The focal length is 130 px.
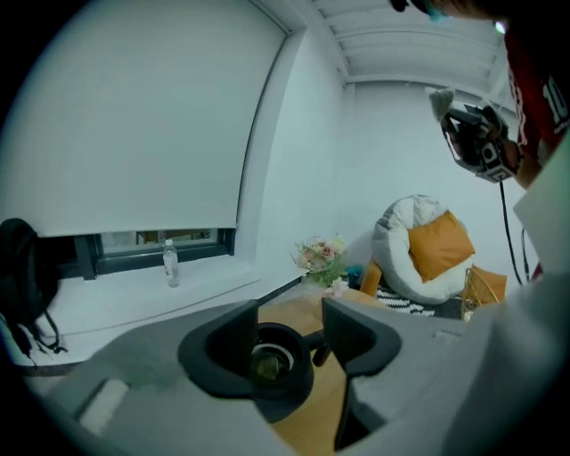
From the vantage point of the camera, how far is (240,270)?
0.818 meters

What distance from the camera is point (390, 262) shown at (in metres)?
0.673

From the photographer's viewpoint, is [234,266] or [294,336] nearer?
[294,336]

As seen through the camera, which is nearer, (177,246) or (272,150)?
(272,150)

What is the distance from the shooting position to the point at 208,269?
0.746 metres

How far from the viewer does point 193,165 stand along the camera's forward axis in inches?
23.10

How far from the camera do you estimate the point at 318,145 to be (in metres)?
1.075

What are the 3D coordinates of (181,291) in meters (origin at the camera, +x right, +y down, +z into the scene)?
(-0.508, 0.301, 0.509)

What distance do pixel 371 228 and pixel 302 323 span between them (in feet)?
4.243

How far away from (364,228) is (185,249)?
1641mm

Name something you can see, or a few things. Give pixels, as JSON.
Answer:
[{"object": "tea bag", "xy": [265, 363]}]

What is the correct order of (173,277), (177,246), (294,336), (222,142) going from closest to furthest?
(294,336)
(173,277)
(222,142)
(177,246)

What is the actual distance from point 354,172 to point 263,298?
1570 mm

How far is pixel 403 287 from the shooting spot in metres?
0.621

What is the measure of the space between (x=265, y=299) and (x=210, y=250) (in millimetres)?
587

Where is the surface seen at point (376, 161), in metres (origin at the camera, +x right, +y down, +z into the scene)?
(0.960, -0.729, 1.213)

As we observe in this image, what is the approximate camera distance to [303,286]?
1363 millimetres

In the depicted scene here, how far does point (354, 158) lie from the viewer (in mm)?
1348
